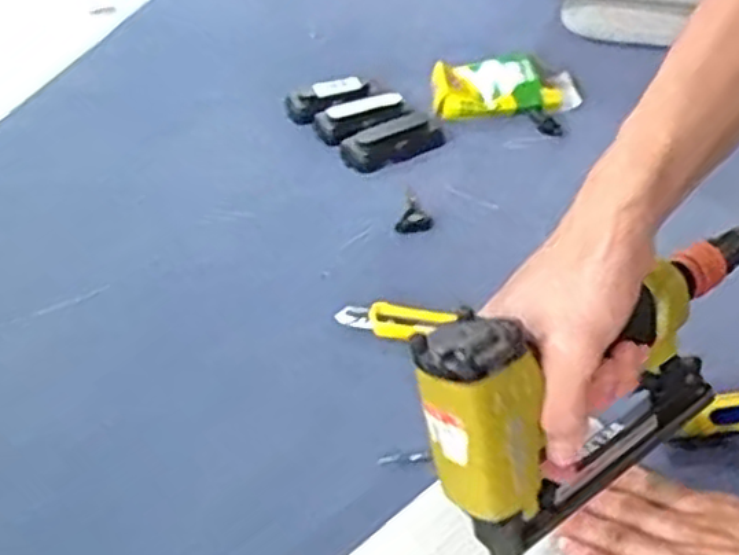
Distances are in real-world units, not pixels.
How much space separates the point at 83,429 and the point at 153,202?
1.023 feet

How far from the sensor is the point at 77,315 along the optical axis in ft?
2.516

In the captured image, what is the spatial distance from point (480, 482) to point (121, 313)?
459 mm

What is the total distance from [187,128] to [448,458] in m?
0.745

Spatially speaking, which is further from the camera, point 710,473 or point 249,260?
point 249,260

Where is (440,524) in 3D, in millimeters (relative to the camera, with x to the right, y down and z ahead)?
(42, 147, 523)

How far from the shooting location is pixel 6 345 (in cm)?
75.2

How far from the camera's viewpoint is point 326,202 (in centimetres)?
87.3

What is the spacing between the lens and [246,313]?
77.6 cm

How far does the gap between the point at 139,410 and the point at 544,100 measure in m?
0.551

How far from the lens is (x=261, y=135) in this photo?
1.006m

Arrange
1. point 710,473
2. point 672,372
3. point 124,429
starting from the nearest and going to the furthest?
point 672,372
point 710,473
point 124,429

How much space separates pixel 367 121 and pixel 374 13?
375mm

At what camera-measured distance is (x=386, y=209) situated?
85.5cm

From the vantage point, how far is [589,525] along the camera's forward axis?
49.7cm

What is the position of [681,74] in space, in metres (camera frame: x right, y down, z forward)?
(0.148, -0.096, 0.418)

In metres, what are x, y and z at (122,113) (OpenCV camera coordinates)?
(-0.302, -0.201, 1.075)

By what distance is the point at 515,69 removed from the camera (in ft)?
3.268

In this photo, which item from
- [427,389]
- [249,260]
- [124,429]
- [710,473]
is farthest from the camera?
[249,260]

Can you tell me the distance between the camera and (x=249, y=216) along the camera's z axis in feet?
2.860

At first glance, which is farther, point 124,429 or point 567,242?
point 124,429

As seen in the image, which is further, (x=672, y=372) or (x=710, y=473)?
(x=710, y=473)

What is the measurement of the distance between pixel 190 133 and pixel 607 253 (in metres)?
0.732
